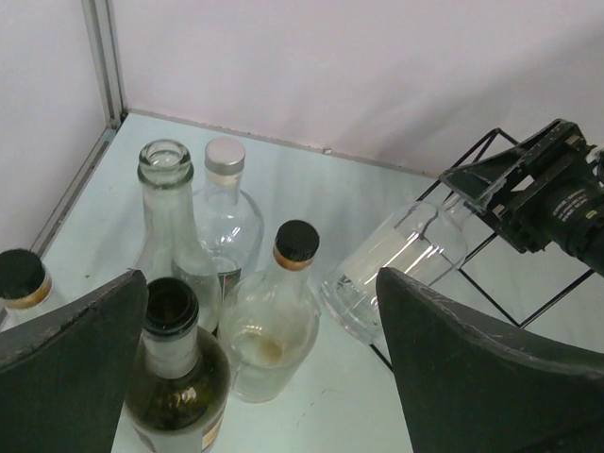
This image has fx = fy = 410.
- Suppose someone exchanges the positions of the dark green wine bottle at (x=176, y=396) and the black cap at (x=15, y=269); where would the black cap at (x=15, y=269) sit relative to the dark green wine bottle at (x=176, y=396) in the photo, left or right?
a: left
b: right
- b
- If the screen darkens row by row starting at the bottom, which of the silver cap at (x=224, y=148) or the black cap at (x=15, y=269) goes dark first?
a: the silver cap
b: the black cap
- b
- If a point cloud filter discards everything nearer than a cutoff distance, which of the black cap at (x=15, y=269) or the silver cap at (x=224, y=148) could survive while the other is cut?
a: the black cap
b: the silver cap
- b
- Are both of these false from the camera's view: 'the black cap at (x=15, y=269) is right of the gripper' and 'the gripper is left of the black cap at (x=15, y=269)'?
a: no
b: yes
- b
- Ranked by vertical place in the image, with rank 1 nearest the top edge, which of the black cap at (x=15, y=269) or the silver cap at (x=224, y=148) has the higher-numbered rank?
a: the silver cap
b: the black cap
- b
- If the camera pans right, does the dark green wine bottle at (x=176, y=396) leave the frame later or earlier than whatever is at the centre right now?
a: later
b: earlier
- b
